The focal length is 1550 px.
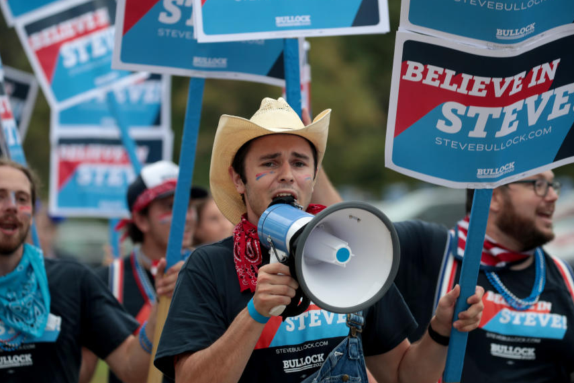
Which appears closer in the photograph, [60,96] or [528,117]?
[528,117]

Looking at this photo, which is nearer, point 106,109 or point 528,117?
point 528,117

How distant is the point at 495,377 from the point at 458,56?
7.32 ft

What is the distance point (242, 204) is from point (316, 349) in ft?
2.63

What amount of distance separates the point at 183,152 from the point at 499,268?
66.3 inches

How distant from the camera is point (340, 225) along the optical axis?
4718mm

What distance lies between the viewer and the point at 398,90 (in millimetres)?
5239

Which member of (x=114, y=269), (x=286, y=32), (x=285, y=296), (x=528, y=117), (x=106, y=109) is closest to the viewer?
(x=285, y=296)

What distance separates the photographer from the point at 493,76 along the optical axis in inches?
201

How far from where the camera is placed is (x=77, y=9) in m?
11.0

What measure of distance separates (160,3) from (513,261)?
2.08 m

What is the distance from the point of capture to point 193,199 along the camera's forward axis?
10299 millimetres

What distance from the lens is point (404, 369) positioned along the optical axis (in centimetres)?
549

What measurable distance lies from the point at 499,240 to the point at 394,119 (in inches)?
95.9

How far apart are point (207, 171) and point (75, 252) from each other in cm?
427

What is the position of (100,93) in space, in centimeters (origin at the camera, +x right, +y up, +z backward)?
(-128, 67, -1064)

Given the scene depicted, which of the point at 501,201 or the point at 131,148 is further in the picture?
the point at 131,148

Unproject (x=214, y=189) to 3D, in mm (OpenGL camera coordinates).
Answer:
(-264, 9, -5646)

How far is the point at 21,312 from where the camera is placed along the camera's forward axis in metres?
6.70

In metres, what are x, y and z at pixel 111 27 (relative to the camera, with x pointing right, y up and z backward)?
(-1.25, 1.17, -11.07)

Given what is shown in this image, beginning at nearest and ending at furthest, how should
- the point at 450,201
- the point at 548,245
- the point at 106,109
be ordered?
the point at 106,109 → the point at 548,245 → the point at 450,201

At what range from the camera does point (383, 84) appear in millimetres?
49289

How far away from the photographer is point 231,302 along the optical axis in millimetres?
5015
